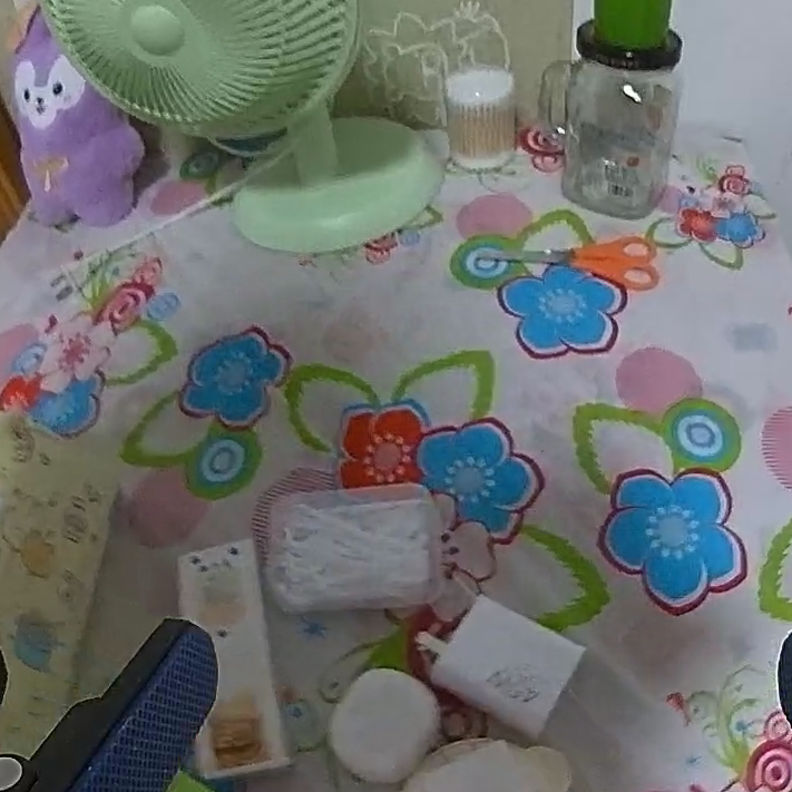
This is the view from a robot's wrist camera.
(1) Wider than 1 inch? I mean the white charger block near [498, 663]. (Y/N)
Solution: Y
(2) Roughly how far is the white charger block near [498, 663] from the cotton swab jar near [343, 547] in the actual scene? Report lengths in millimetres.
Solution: roughly 99 millimetres
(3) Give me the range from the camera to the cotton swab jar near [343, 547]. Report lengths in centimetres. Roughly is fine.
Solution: roughly 34 centimetres
